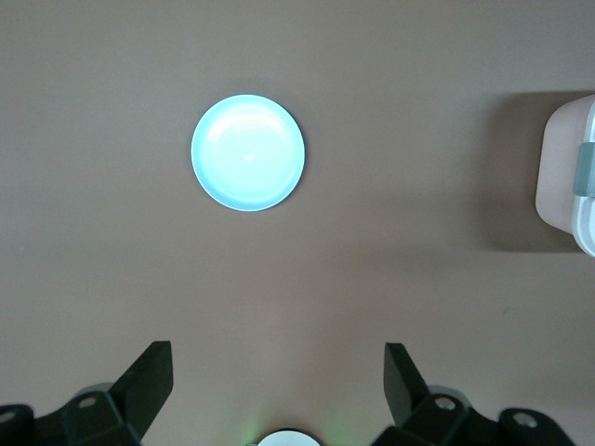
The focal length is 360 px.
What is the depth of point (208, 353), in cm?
68.2
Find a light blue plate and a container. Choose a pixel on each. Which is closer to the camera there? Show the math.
Light blue plate: pixel (248, 155), depth ≈ 59.5 cm
Container: pixel (564, 200), depth ≈ 49.3 cm
Comparison: 49.3 < 59.5
Closer: container
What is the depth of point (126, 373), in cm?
12.2
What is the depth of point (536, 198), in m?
0.576
